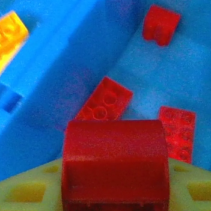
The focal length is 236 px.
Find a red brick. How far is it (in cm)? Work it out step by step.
Position in the image: (115, 158)
Opposite edges: (62, 171), (168, 171)
Apparent size = 168 − 62 = 106 px
Real size ≈ 3.2 cm
Distance from the camera = focal length × real size ÷ apparent size = 236 × 3.2 ÷ 106 = 7.1 cm
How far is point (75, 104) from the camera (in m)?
0.201
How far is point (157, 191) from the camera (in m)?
0.070
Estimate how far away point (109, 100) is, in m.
0.215
